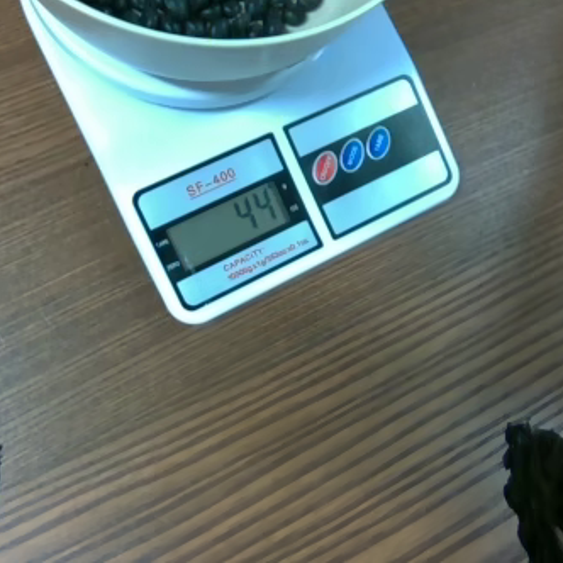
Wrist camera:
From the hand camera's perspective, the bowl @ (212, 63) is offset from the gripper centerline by 5.1 cm up.
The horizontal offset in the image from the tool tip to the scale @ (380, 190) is 5.4 cm to the right.
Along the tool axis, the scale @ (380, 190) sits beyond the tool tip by 17.2 cm.
